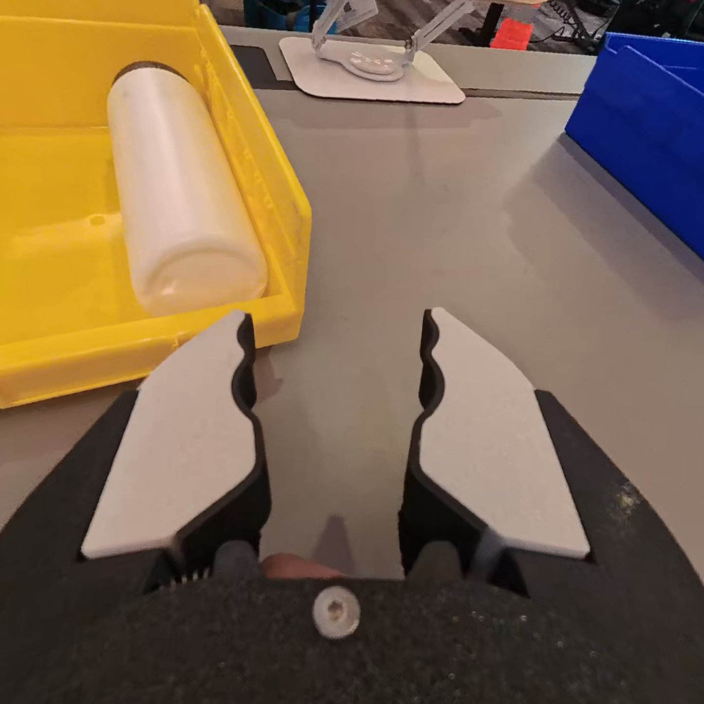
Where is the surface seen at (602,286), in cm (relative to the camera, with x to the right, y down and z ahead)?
(21.5, -5.8, 34.2)

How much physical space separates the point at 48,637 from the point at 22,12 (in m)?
0.405

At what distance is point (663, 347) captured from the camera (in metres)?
0.312

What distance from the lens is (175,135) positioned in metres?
0.231

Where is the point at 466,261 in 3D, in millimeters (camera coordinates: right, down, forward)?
(95, -76, 327)

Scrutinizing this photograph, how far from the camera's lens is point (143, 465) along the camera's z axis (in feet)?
0.237

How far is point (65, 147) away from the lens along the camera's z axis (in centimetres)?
31.4

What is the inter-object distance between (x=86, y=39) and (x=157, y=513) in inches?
15.34

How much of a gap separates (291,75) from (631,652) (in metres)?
0.564

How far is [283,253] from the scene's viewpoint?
0.202 m

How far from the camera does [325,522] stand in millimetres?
195

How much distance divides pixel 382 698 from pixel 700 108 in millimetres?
521

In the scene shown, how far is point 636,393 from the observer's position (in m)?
0.280

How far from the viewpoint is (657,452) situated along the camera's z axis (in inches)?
10.08

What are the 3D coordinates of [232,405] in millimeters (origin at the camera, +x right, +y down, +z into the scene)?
(-27, 12, 85)

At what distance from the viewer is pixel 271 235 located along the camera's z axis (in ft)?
0.705
